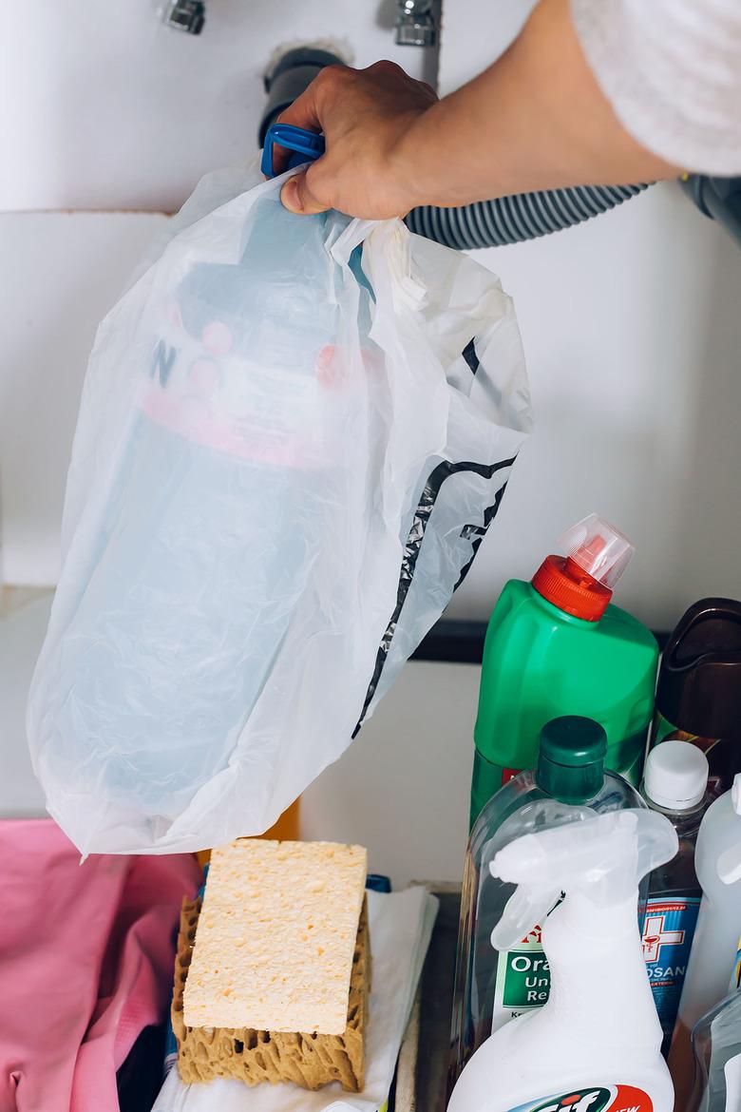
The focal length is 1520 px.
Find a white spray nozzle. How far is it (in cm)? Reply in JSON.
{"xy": [578, 865], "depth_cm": 73.5}
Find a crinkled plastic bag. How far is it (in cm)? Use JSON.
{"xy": [262, 512], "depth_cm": 78.0}
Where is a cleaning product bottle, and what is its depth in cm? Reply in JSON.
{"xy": [489, 896], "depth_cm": 82.1}
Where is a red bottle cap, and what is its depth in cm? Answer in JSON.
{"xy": [584, 568], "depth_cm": 83.7}
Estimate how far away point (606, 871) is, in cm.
73.6
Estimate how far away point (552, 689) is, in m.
0.847
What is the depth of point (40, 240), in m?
1.148
